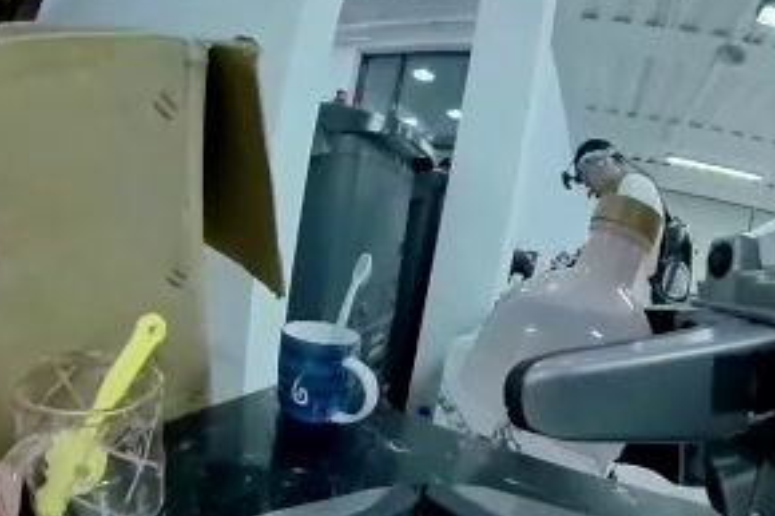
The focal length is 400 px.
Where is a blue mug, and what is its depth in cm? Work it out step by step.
Location: (316, 354)
Edges: (279, 372), (372, 372)
Size in pixels = 372 - 279 = 93 px
Real size: about 8.4 cm
Distance from the camera = focal length * real size / size in pixels = 400 * 8.4 / 93 = 36.1 cm
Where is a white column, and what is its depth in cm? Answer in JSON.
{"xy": [511, 36], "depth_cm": 128.1}
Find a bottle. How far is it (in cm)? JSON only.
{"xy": [583, 306], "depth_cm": 14.7}
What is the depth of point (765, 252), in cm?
14.6
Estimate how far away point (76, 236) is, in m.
0.199
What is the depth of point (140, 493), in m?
0.194
